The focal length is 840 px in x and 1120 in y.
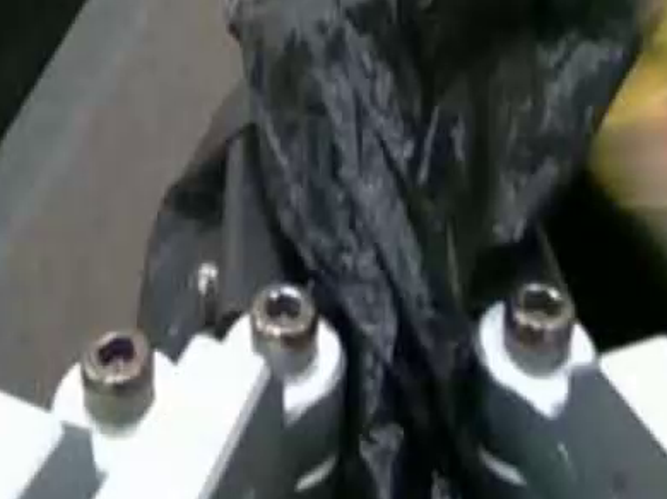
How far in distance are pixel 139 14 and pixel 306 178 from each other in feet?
1.576

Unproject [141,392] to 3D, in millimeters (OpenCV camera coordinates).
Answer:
(-21, 12, 92)

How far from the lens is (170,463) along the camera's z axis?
0.079 meters

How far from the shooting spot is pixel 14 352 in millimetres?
456

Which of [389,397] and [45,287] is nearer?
[389,397]

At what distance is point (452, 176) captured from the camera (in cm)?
11.2

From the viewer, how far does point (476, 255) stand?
111 mm

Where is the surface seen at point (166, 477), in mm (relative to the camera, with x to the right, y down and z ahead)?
(-15, 16, 78)

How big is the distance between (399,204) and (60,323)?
16.83 inches

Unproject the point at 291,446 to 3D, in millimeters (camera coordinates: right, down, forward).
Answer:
(-5, 17, 99)

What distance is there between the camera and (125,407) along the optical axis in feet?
0.301

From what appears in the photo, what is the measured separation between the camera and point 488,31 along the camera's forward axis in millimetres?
115

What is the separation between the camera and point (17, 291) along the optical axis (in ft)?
1.476

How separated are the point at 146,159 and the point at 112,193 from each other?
0.161ft

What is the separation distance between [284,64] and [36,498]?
0.174ft

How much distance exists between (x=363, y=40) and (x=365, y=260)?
0.022m

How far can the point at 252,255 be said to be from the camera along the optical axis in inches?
4.41

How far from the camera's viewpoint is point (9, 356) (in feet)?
1.480
